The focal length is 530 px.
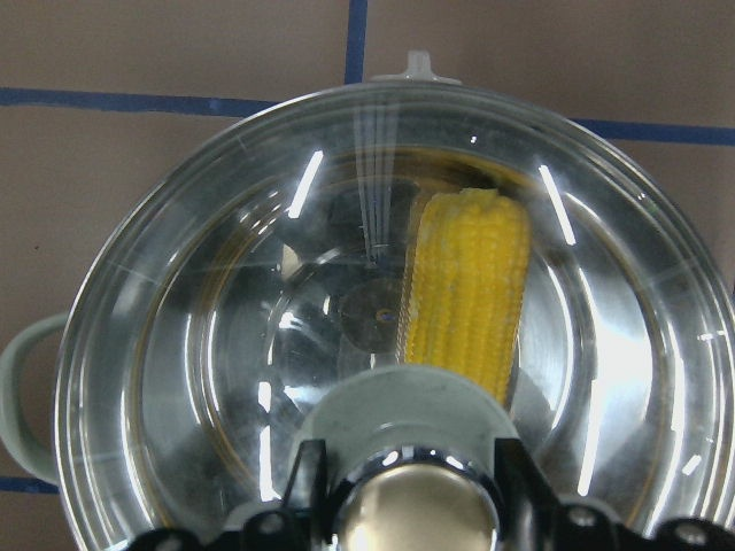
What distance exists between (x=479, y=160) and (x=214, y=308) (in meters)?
0.138

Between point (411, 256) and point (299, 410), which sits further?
point (299, 410)

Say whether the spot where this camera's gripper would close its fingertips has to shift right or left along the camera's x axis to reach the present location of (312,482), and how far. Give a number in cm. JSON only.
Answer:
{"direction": "left", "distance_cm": 2.6}

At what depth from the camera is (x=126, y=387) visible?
20.3 cm

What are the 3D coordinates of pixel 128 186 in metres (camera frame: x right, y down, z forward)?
(-0.144, -0.050, 0.311)

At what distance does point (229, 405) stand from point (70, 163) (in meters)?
0.173

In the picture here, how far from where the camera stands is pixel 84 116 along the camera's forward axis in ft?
1.000

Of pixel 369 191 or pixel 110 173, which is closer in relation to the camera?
pixel 369 191

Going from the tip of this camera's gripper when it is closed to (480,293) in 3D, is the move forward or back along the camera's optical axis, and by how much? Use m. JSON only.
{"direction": "forward", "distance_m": 0.066}

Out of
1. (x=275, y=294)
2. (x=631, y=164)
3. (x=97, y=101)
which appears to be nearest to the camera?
(x=631, y=164)

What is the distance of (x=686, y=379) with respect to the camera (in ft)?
0.674

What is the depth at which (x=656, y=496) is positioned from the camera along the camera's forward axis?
20.8 cm

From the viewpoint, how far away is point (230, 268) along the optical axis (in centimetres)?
24.3

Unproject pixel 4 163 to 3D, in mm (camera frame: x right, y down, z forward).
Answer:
(-217, -64, 309)

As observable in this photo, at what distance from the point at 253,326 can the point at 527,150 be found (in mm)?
157

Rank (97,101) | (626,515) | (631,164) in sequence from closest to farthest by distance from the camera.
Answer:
1. (631,164)
2. (626,515)
3. (97,101)

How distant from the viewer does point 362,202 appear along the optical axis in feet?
0.821

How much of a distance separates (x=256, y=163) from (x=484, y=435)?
0.411 ft

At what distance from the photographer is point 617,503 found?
22.2cm

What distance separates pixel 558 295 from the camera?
0.265m

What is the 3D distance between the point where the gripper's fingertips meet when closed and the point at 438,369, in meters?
0.032

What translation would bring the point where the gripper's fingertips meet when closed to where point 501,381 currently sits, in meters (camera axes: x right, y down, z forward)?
(0.046, -0.011, 0.078)

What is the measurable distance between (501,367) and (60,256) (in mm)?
262

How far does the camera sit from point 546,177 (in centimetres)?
20.2

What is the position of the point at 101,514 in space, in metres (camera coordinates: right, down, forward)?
(-0.099, 0.089, 0.193)

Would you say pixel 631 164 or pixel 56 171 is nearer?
pixel 631 164

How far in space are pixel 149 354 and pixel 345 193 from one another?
0.107 meters
